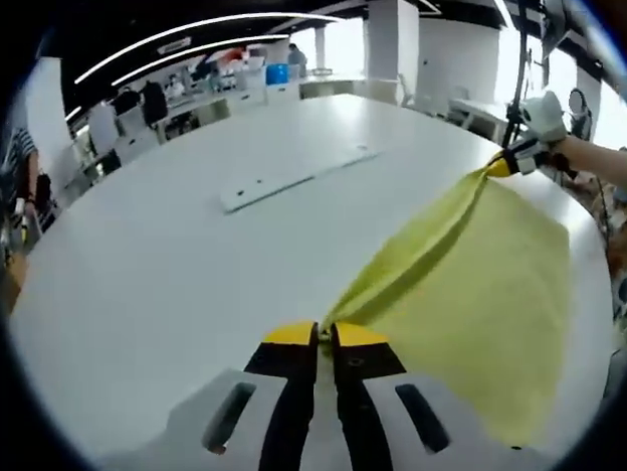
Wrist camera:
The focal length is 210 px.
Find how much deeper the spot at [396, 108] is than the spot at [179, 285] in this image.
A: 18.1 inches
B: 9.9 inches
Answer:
A
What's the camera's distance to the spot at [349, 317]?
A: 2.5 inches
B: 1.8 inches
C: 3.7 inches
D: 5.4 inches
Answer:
D
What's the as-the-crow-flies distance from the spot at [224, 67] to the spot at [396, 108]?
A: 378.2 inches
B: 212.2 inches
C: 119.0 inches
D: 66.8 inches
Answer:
B
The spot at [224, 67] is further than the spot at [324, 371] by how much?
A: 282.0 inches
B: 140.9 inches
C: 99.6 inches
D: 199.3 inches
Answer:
B
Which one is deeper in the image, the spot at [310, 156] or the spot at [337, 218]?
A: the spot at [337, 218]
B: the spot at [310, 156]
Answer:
B
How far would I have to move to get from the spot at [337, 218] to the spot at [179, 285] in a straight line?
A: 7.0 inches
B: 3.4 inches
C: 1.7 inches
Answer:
A
